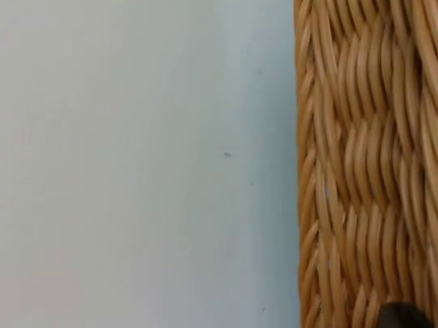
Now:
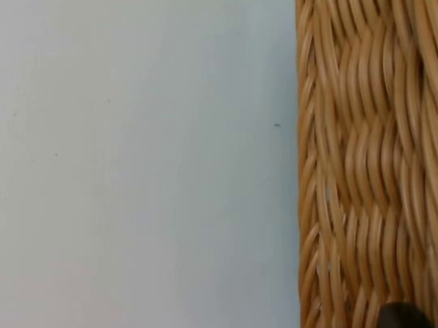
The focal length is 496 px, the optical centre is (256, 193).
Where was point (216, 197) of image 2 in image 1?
[148, 220]
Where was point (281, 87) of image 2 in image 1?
[236, 115]
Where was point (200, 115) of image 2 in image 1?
[142, 131]
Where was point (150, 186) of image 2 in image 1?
[72, 199]
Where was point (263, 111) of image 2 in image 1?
[213, 137]
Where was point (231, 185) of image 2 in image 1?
[167, 209]
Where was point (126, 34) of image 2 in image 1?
[70, 35]
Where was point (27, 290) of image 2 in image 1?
out of view
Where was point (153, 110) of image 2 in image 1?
[89, 118]
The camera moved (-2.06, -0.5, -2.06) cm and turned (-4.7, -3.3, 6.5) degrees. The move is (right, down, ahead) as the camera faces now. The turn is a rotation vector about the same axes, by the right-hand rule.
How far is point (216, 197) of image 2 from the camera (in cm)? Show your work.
Same point in image 1: (148, 220)
Lens distortion: small
With the camera's turn undone = (148, 220) rotated by (4.7, 3.3, -6.5) degrees = (179, 190)
Shift in x = 179 - 216 = -37 px
Pixels from centre = 179 - 256 = -77 px
Depth = (focal length * move right - pixels from centre * move ahead) / shift = (496 * (-2.06) - (-77) * (-2.06)) / (-37) = (-1021.76 - 158.62) / (-37) = -1180.38 / (-37) = 31.9 cm
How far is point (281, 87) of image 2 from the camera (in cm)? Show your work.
Same point in image 1: (236, 115)
Lens distortion: small
With the camera's turn undone = (236, 115) rotated by (4.7, 3.3, -6.5) degrees = (253, 74)
Shift in x = 253 - 281 = -28 px
Pixels from centre = 253 - 256 = -3 px
Depth = (focal length * move right - pixels from centre * move ahead) / shift = (496 * (-2.06) - (-3) * (-2.06)) / (-28) = (-1021.76 - 6.18) / (-28) = -1027.94 / (-28) = 36.7 cm
